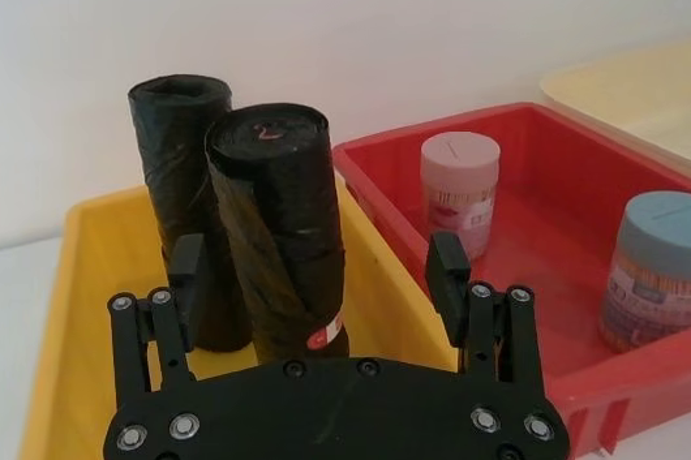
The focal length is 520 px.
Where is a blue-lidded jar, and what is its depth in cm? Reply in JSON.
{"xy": [664, 282], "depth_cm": 24.2}
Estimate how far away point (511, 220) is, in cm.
39.3
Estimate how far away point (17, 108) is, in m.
0.382
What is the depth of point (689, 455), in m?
0.236
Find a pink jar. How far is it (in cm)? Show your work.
Position in the image: (462, 162)
Opposite edges: (424, 192), (494, 196)
Apparent span = √((494 - 424)² + (196 - 192)²) = 70 px
Actual span ≈ 4.4 cm
Distance = focal length · actual span / apparent span = 520 · 4.4 / 70 = 32.7 cm
